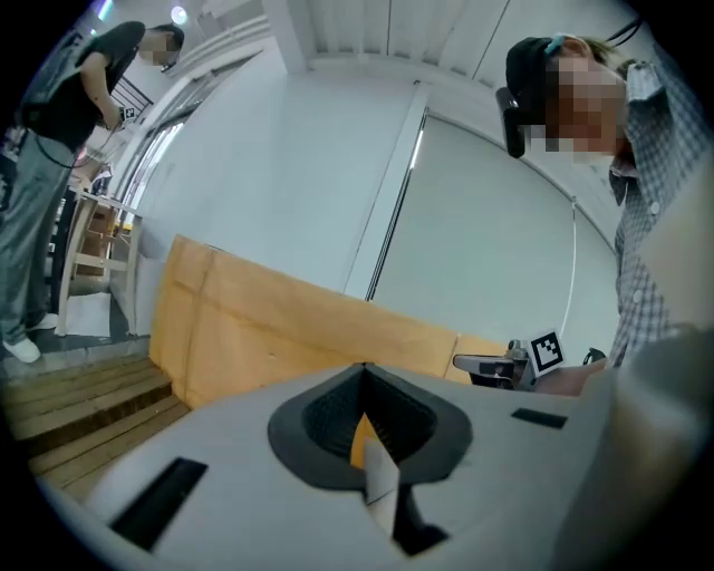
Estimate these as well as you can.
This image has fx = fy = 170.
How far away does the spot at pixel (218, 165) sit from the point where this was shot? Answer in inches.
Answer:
30.8 inches
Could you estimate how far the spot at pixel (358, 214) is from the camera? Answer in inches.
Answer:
28.9 inches
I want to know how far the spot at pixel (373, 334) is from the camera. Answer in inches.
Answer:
25.5 inches
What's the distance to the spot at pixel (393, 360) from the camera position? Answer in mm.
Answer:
641 millimetres
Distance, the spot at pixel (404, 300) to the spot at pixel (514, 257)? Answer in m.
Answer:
0.814 metres
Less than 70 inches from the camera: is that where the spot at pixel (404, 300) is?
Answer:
yep
